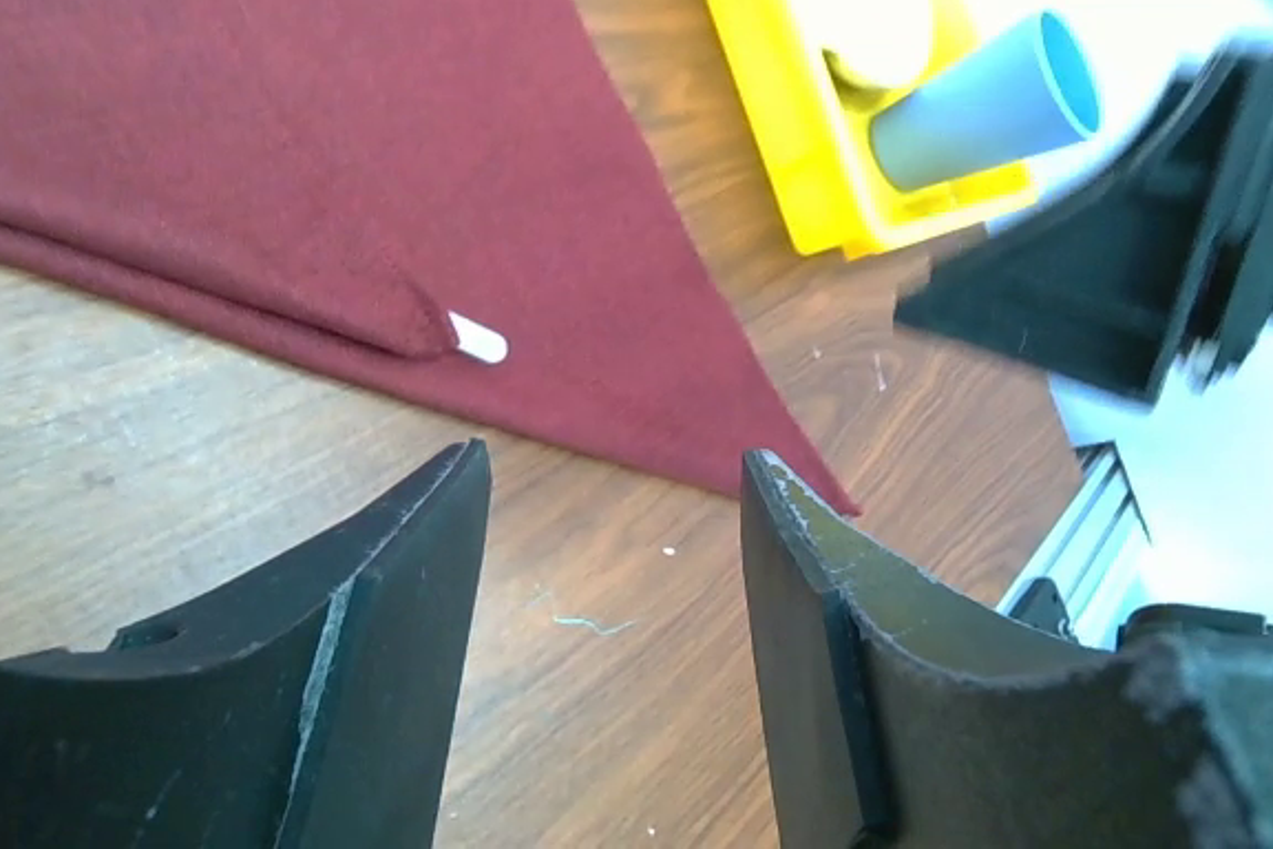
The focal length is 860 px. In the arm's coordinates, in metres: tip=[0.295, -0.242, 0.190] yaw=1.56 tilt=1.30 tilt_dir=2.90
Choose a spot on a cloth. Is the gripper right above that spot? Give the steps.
Cloth: at (279, 96)
Going straight down, the gripper lands at: (274, 558)
Gap right in the image ≈ -0.026 m
Gap up in the image ≈ 0.164 m
Image right, in the arm's axes = (cos(yaw), sin(yaw)) = (cos(1.56), sin(1.56)) = (0.011, 1.000)
Image up, in the arm's axes = (-sin(yaw), cos(yaw)) = (-1.000, 0.011)
Move = gap right × image right + gap up × image up = -0.026 × (0.011, 1.000) + 0.164 × (-1.000, 0.011) = (-0.164, -0.024) m
Goal = tip + move = (0.295, -0.242) + (-0.164, -0.024) = (0.131, -0.266) m
Distance to move = √((-0.164)² + (-0.024)²) = 0.166 m
Lined up (within 0.02 m)? 0.166 ≥ 0.02, so no
